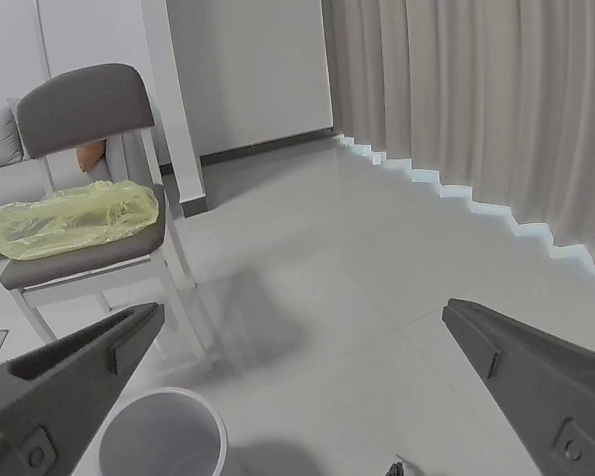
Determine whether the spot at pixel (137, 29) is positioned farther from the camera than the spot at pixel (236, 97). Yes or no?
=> no
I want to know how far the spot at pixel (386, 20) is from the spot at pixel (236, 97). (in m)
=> 1.16
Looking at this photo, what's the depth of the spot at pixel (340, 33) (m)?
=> 1.77
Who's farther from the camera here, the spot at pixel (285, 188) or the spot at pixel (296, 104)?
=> spot at pixel (296, 104)
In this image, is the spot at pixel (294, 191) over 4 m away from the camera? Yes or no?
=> no
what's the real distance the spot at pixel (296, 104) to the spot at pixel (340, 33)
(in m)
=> 0.63
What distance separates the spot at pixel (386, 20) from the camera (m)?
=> 1.30
